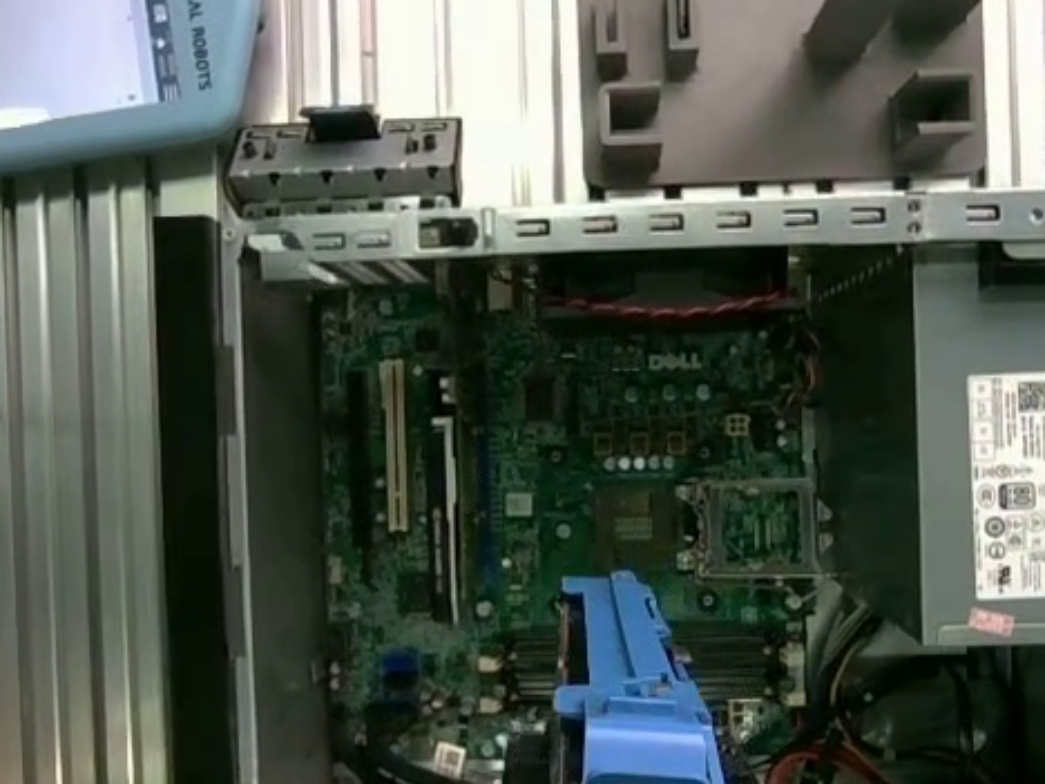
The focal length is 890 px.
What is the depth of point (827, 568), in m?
0.425
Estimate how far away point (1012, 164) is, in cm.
45.5
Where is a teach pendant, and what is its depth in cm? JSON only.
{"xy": [63, 12], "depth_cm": 44.0}
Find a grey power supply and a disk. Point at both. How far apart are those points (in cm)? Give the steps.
Grey power supply: at (1032, 459), depth ≈ 30.2 cm
Disk: at (639, 715), depth ≈ 13.8 cm
Difference across the image ≈ 15.1 cm
Depth difference = 30.2 − 13.8 = 16.4 cm
Distance = √(difference across the image² + depth difference²) = √(15.1² + 16.4²) = 22.3 cm
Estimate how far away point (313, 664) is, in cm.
43.1
